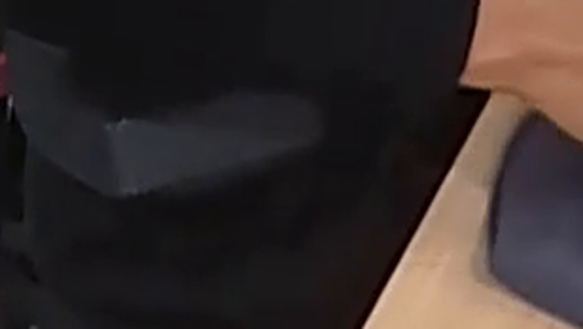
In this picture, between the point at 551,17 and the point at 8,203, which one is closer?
the point at 551,17

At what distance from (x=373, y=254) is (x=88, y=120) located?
0.194 metres

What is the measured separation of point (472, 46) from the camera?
0.720 metres

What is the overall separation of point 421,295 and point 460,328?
0.027 meters

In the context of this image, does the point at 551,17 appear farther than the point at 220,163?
No

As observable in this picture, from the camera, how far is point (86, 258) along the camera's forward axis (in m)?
0.927

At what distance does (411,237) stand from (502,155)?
0.068 metres

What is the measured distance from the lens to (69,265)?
0.912 metres

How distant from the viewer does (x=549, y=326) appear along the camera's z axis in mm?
765

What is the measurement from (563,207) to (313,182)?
0.465ft

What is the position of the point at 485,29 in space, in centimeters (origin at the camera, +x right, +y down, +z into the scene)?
(9.7, -6.8, 72.2)

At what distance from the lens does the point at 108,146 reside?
0.795m

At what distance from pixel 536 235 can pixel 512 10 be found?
127 mm

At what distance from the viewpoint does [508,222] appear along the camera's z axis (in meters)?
0.776

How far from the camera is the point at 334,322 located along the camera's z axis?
34.60 inches

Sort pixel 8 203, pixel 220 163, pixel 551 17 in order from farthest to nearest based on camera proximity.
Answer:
pixel 8 203
pixel 220 163
pixel 551 17

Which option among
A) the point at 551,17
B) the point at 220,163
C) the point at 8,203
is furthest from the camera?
the point at 8,203

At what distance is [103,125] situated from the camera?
2.572ft

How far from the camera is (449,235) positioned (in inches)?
31.02

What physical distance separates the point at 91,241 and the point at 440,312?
27.6cm

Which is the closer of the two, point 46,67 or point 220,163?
point 46,67

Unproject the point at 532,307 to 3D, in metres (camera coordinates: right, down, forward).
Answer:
(0.129, 0.077, 0.770)

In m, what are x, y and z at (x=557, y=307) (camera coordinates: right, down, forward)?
(0.142, 0.077, 0.768)
